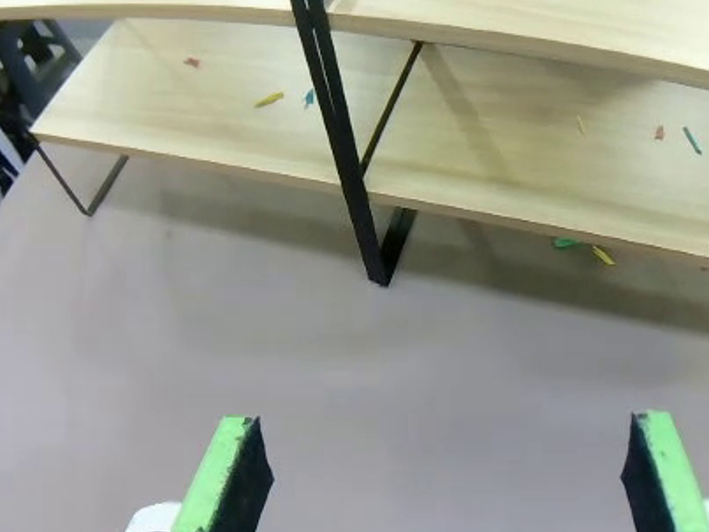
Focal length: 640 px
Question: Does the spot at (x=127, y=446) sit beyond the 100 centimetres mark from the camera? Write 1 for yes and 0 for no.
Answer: 0

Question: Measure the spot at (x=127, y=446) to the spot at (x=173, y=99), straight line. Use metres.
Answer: about 0.362 metres

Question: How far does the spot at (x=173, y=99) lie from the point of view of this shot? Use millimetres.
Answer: about 636 millimetres

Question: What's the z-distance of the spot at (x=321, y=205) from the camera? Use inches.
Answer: about 28.8 inches

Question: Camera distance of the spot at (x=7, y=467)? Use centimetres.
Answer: about 62.7 centimetres

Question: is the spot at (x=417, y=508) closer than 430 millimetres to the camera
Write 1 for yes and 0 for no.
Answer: 0

